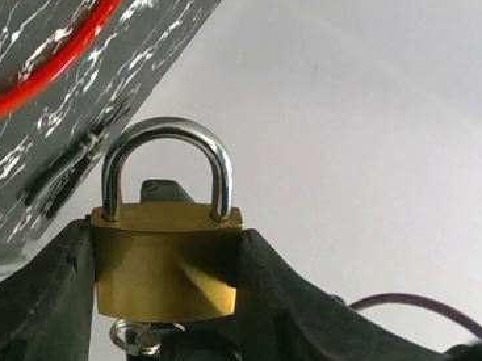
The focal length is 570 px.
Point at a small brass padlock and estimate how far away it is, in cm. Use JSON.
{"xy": [166, 260], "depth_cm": 13.9}
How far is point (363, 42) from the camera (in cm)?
76.5
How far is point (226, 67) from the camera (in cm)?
77.4
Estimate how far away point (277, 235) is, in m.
0.746
